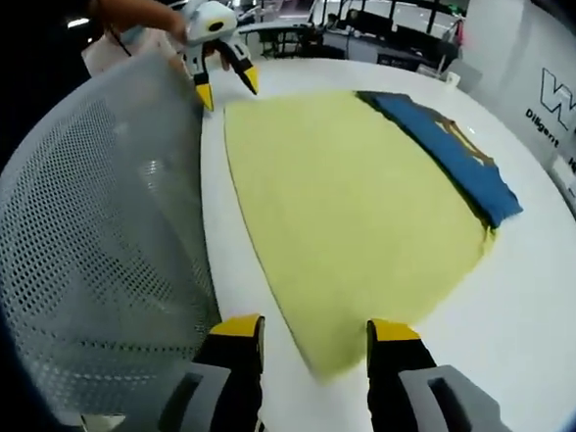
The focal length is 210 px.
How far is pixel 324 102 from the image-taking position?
30.9 centimetres

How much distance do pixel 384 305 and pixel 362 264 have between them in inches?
1.40

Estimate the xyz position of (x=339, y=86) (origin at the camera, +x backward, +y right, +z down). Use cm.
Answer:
(-36.8, 10.1, -27.6)

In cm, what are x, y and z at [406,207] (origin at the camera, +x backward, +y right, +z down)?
(-18.1, 11.6, -1.0)

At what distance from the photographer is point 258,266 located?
0.15m

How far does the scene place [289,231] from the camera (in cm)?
16.6

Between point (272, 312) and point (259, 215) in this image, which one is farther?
point (259, 215)

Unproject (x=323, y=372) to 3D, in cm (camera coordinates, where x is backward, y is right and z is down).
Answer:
(-10.4, 2.0, 10.0)

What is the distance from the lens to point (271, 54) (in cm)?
316.6

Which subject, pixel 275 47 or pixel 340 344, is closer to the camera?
pixel 340 344

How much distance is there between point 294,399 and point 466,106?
36.92 inches

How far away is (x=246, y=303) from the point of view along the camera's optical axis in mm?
133

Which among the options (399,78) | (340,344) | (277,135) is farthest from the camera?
(399,78)

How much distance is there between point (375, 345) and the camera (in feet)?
0.25

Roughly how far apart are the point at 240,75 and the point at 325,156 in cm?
21.7

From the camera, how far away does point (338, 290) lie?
13.7cm

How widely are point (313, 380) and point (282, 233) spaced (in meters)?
0.11

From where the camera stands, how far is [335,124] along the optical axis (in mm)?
264

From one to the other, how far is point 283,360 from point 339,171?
17.9 cm

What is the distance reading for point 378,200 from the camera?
7.28 inches

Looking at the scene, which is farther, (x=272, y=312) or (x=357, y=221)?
(x=357, y=221)

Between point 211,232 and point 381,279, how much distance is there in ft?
0.47

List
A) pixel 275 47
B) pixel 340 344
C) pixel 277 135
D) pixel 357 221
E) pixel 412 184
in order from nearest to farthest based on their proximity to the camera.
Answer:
pixel 340 344, pixel 357 221, pixel 412 184, pixel 277 135, pixel 275 47
